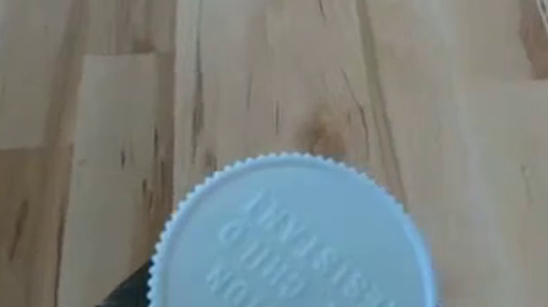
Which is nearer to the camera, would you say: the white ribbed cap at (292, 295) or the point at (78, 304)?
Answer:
the white ribbed cap at (292, 295)
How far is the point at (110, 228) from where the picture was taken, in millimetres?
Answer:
228 mm
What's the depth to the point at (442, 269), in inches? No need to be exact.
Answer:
9 in
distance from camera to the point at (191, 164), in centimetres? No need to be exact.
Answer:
24 cm
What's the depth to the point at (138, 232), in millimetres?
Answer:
229 mm
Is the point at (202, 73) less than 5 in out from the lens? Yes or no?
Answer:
no
